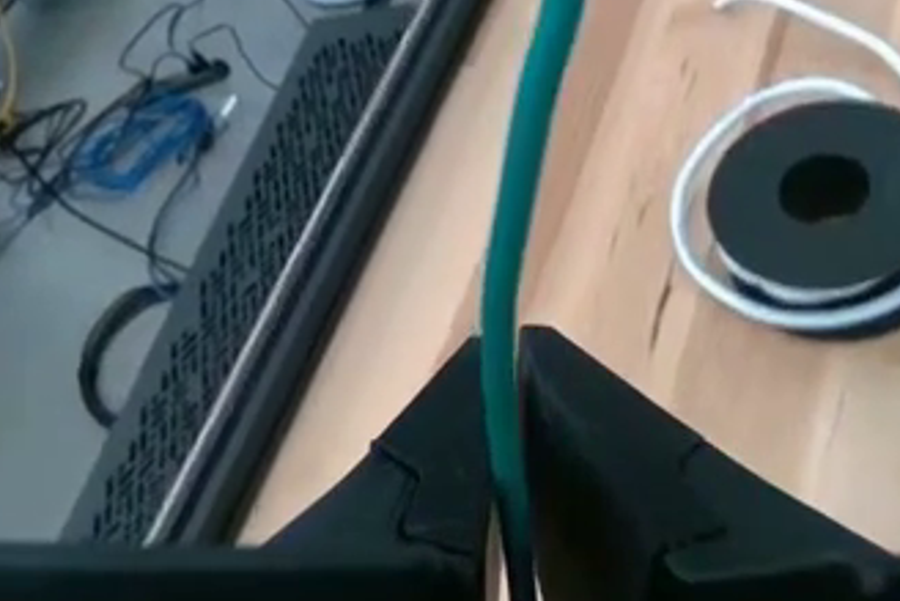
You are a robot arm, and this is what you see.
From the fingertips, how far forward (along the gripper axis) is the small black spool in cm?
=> 16 cm.
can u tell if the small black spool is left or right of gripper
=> Right.
